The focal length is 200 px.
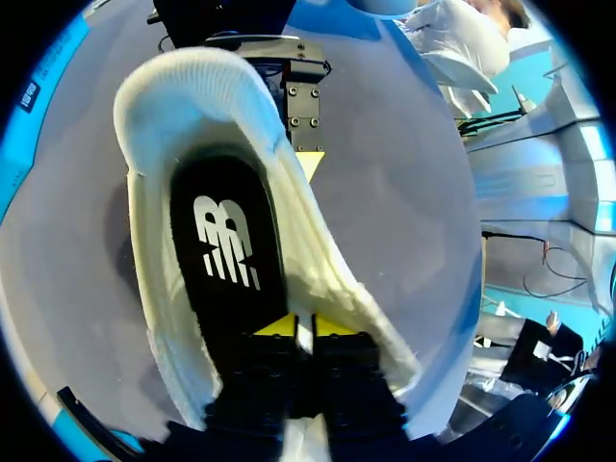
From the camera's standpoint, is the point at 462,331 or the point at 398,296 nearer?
the point at 398,296

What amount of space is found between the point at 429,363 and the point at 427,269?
16.5cm

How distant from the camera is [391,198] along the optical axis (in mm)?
185

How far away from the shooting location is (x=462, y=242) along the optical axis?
0.229m

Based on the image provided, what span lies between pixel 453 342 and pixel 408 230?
0.782 ft

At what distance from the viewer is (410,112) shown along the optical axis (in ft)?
0.644

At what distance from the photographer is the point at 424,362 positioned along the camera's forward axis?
218mm

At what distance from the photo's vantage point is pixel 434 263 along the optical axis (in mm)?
209

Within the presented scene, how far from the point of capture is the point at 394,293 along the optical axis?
19.0cm

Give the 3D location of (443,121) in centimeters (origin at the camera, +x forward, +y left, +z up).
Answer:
(21.8, -20.5, 17.0)

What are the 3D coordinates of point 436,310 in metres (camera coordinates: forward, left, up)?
(0.215, -0.171, -0.099)

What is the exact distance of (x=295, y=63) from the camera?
0.084 m

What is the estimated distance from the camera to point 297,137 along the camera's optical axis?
0.104 m

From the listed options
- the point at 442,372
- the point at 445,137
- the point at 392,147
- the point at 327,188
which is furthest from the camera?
the point at 442,372

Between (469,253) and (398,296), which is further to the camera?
(469,253)

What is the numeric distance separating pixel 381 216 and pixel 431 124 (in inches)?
6.62

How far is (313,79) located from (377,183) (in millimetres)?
114
